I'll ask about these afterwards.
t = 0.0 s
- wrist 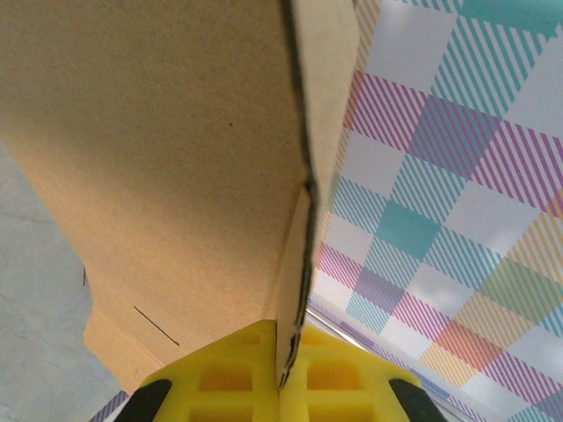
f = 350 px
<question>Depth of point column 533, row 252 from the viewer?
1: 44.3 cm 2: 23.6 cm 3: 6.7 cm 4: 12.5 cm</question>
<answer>1</answer>
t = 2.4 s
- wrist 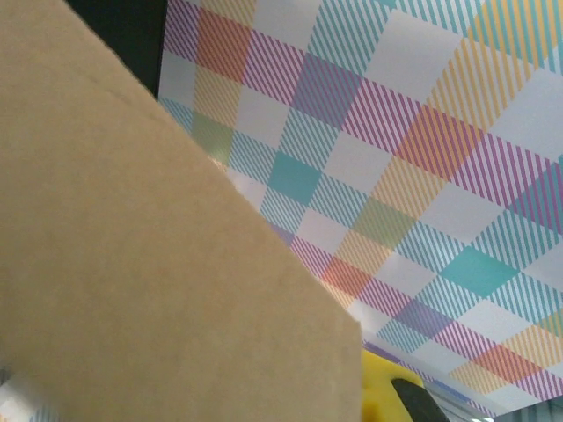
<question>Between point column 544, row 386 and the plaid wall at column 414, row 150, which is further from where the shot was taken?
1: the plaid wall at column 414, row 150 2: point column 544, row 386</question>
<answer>2</answer>
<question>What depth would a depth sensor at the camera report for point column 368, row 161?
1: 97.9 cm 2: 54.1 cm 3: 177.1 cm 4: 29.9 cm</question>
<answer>2</answer>
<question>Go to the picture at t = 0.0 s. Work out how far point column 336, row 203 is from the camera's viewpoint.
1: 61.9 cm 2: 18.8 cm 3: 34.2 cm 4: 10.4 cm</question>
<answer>1</answer>
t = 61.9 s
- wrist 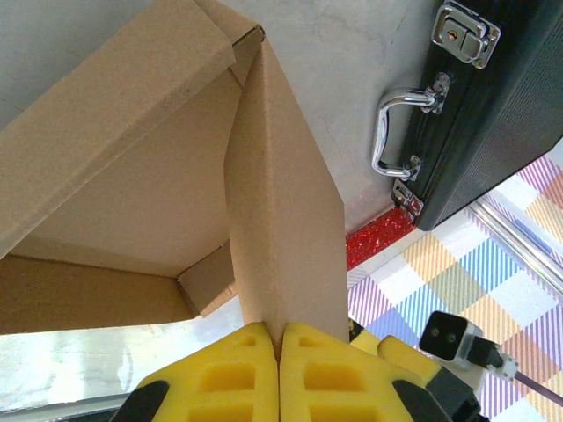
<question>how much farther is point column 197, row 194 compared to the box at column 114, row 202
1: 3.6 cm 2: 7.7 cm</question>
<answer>1</answer>
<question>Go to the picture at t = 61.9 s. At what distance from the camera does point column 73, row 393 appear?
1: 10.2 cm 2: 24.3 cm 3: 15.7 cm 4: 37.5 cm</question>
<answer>4</answer>
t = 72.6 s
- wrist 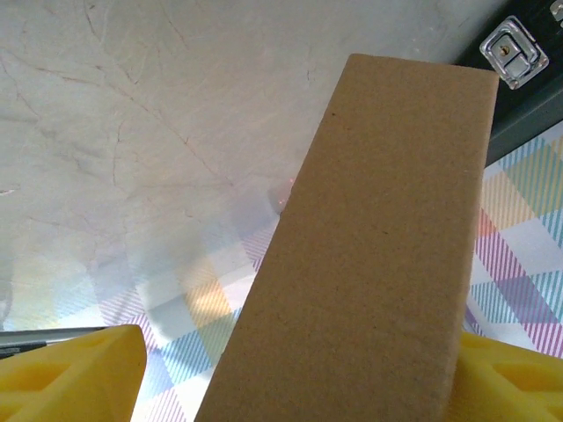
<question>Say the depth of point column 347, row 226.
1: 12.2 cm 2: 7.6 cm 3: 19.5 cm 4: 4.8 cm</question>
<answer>2</answer>
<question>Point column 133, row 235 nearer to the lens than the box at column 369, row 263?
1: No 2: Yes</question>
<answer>1</answer>
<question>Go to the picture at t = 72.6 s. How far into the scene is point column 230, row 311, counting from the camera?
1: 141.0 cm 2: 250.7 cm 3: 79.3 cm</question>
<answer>3</answer>
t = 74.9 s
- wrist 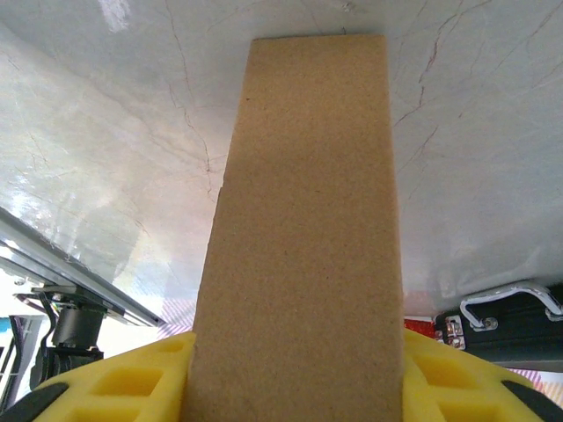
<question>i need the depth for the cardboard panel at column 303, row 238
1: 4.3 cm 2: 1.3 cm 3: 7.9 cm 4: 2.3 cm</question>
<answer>3</answer>
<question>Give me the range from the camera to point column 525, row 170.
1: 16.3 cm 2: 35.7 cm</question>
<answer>1</answer>
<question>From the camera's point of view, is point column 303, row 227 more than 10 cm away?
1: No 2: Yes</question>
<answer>1</answer>
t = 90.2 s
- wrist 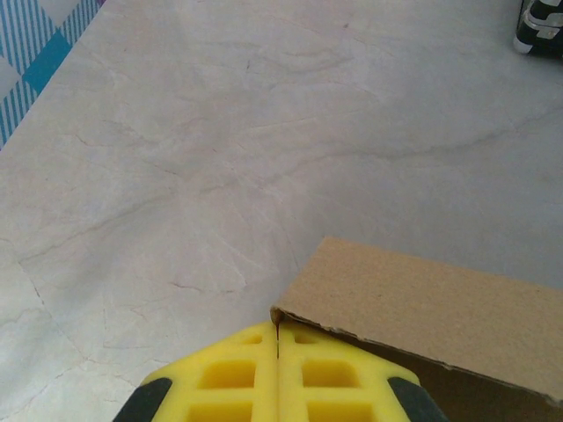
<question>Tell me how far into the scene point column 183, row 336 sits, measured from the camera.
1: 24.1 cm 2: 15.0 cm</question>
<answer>1</answer>
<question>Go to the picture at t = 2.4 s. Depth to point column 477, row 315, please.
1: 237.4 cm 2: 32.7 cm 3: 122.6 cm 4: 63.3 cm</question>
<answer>4</answer>
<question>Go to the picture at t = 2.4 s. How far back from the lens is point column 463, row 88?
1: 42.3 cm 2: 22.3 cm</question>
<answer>1</answer>
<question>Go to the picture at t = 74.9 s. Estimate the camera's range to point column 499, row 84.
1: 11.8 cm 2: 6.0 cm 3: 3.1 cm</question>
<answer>1</answer>
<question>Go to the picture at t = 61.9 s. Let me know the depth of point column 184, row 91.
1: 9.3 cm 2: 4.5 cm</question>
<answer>1</answer>
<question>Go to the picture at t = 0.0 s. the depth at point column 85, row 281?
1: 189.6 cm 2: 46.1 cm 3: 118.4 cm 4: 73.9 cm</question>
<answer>2</answer>
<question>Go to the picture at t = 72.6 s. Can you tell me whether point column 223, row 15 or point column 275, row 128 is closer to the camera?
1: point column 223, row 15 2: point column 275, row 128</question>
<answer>1</answer>
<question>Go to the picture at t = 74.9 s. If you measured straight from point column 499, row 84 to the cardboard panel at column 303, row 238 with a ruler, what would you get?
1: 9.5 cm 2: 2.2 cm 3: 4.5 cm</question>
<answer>1</answer>
